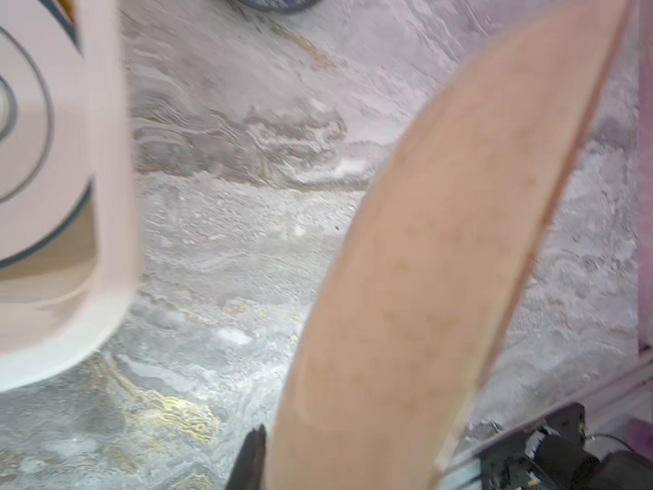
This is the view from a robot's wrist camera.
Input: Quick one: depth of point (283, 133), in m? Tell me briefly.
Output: The distance between the lens and point (283, 133) is 0.332 m.
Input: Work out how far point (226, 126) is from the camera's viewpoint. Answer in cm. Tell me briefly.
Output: The z-distance from the camera to point (226, 126) is 30.7 cm.
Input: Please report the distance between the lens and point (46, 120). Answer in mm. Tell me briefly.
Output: Point (46, 120) lies at roughly 197 mm from the camera.
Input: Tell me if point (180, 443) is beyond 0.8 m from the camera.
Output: No.
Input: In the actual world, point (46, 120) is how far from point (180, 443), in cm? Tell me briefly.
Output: Measured in 3D, the distance from point (46, 120) to point (180, 443) is 27.0 cm.
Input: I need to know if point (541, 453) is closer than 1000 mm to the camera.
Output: Yes.
